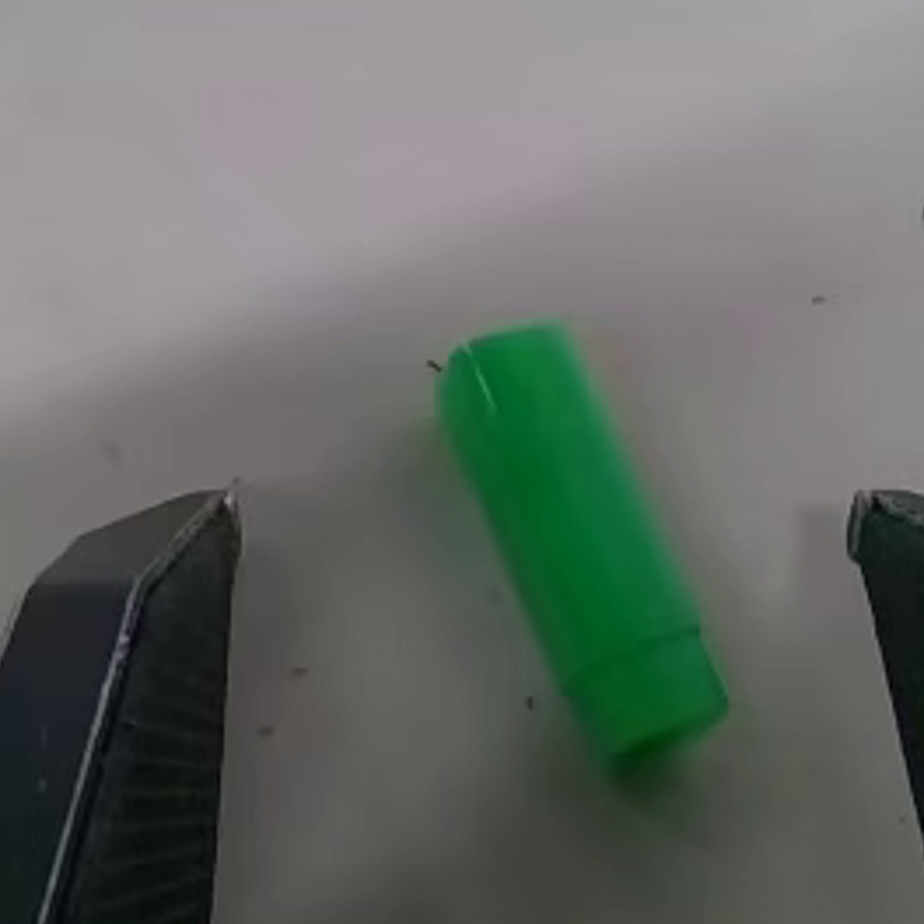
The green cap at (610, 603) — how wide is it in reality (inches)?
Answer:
0.5 in
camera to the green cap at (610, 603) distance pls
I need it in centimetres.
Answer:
10.3 cm
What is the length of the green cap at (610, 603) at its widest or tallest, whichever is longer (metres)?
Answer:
0.036 m
